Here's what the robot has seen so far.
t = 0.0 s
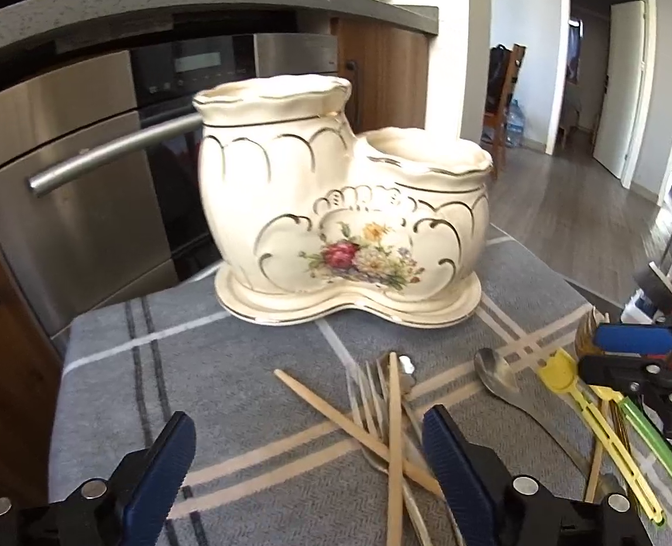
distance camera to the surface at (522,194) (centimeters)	186.3
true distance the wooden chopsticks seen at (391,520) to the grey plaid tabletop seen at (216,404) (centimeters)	11.6
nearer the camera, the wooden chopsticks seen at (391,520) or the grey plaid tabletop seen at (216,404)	wooden chopsticks
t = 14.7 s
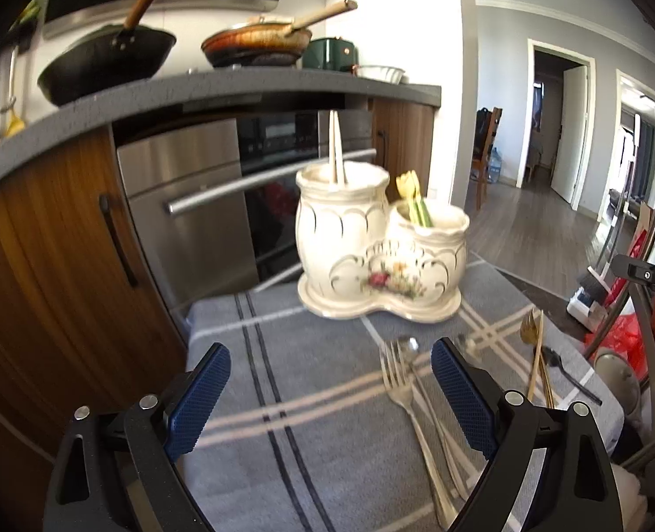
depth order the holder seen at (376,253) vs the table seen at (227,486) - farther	holder
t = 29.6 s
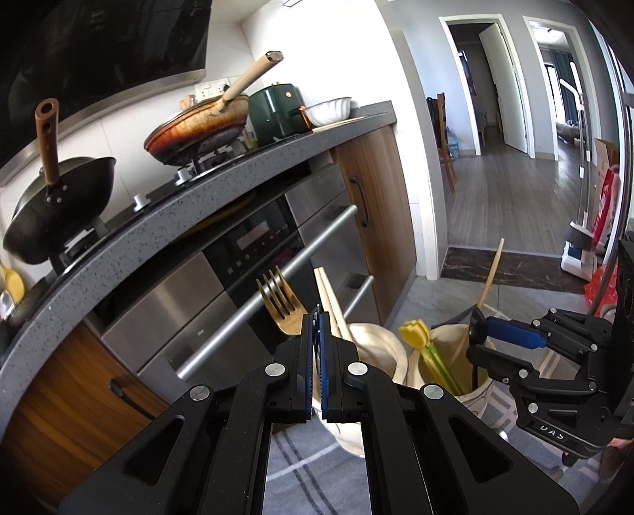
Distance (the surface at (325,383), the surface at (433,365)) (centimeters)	15.8
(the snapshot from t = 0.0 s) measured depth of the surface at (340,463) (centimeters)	16.0
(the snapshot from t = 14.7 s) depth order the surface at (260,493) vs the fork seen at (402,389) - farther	fork seen at (402,389)
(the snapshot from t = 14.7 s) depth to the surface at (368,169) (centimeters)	25.0
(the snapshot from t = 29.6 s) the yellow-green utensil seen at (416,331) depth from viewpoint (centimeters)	18.7
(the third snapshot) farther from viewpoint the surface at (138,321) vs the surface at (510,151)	surface at (510,151)
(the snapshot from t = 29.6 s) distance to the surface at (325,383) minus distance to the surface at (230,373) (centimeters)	-30.1
